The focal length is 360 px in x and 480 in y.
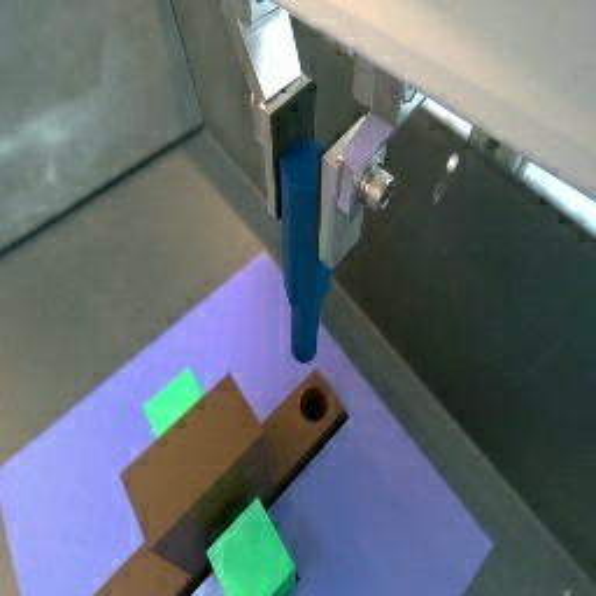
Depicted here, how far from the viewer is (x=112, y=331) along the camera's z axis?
0.35 m

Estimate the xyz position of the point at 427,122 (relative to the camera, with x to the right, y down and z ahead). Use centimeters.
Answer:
(9.5, -9.3, 25.4)

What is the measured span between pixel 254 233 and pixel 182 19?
0.791 ft

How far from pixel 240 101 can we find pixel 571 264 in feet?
1.08

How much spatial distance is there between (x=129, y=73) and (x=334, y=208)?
1.429 ft

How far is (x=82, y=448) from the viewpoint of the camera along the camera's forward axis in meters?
0.25

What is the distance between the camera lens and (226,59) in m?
0.40

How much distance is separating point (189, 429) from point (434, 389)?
22.2cm

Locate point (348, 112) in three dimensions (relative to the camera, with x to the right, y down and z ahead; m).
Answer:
(0.047, -0.114, 0.299)

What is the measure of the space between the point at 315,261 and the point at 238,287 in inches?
6.45

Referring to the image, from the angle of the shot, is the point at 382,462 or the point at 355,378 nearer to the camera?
the point at 382,462

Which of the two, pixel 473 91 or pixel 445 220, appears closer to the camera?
pixel 473 91

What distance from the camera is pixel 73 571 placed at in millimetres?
214

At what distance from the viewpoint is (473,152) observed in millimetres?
236

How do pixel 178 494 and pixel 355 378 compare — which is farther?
pixel 355 378

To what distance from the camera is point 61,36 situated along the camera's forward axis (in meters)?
0.42

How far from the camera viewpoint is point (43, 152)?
41.1 cm

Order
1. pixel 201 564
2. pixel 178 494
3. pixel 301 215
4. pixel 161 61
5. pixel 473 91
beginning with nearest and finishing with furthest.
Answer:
pixel 473 91 < pixel 301 215 < pixel 178 494 < pixel 201 564 < pixel 161 61

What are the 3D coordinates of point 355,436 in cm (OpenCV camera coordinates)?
(4.3, 7.0, 24.5)

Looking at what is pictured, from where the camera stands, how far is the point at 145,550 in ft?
0.69

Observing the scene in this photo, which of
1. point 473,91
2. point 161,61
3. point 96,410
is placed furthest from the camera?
point 161,61

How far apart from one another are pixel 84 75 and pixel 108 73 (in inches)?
1.01

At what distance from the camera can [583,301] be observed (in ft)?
0.69
